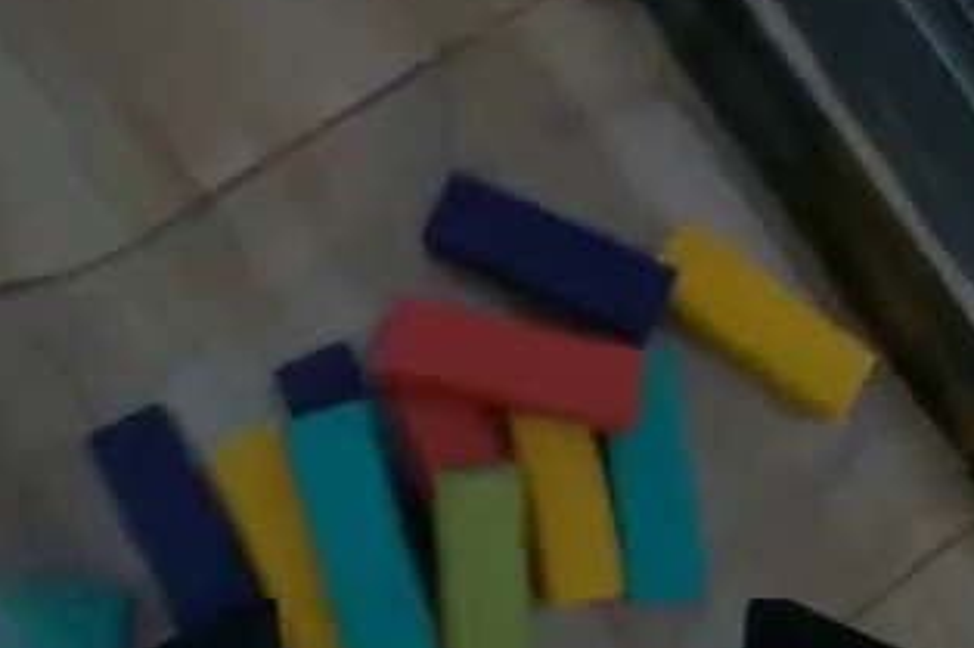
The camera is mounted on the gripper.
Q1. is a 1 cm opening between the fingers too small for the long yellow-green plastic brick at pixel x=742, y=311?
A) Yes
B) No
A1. A

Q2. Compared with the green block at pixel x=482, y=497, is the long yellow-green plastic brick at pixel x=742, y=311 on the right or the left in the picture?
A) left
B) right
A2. B

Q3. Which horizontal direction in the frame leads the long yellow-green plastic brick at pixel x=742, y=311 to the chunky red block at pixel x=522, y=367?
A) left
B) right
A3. A

